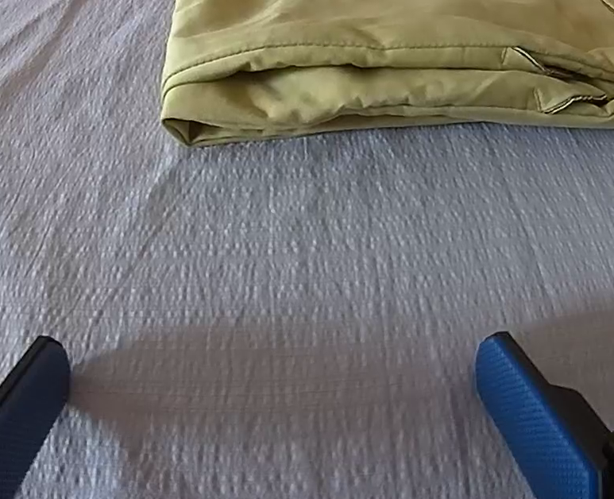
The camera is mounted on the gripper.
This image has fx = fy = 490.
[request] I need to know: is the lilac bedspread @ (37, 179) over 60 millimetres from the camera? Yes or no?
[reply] yes
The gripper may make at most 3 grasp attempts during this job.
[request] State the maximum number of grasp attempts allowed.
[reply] At most 3 grasp attempts are allowed.
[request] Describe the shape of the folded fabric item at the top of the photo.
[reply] Flat and roughly rectangular
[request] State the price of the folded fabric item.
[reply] Can't tell from the photo
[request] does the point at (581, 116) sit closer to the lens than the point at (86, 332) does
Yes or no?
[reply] no
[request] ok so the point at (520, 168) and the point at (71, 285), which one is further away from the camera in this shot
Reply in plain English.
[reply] It would be the point at (520, 168).
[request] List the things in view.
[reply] A folded yellow-green cloth item lies on a pale textured fabric, with two blue and black gripper fingers at the lower edges.
